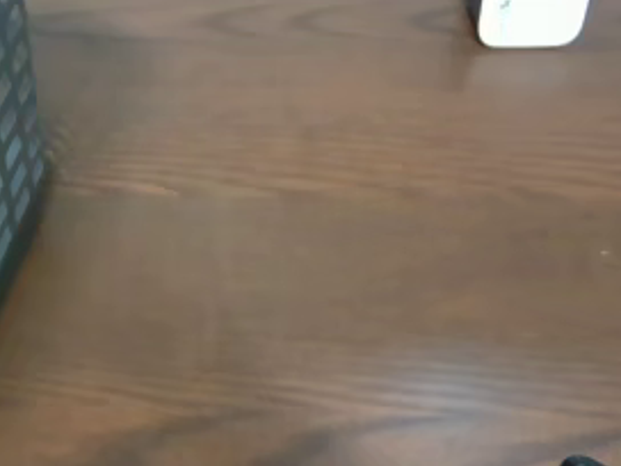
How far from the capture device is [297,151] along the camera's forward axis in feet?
1.94

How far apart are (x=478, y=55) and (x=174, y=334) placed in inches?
15.55

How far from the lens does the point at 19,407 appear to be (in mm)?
421

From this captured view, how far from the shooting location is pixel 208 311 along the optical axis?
479 millimetres

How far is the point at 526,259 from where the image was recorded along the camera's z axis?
1.718 feet

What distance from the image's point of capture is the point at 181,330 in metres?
0.47

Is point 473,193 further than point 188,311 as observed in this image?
Yes

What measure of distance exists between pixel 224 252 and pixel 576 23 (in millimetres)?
394

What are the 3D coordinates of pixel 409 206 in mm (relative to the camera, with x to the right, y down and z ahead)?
(69, -19, 555)

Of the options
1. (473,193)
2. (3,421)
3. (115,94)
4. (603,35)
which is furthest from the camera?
(603,35)

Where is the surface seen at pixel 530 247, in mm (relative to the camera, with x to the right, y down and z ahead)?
(145, 10, 530)

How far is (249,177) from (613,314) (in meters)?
0.26

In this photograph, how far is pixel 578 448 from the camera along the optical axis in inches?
16.90

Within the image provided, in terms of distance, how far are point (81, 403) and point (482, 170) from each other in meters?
0.34

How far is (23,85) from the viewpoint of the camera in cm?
44.0

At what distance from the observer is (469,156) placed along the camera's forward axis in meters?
0.60

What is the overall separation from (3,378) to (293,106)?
0.33 m

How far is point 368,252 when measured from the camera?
52.2 cm

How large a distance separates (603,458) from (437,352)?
10.2cm

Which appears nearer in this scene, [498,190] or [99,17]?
[498,190]

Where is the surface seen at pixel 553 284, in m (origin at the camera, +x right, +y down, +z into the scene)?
(0.153, 0.033, 0.509)

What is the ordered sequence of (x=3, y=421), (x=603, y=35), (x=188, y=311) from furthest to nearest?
(x=603, y=35) > (x=188, y=311) > (x=3, y=421)

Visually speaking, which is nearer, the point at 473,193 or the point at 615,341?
the point at 615,341
